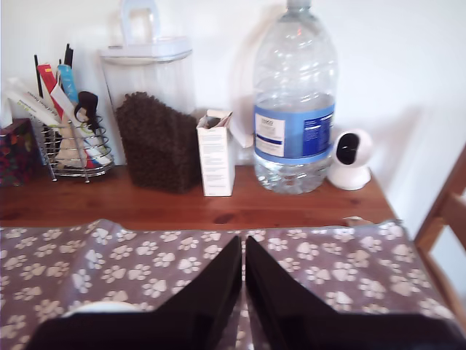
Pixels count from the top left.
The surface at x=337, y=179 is 1.8 cm above the work surface.
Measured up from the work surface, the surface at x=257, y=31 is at 28.5 cm.
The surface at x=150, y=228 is 0.0 cm above the work surface.
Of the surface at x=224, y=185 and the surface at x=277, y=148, the surface at x=224, y=185 is lower.
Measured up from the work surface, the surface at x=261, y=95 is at 18.9 cm.
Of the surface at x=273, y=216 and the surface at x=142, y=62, the surface at x=273, y=216 is lower.
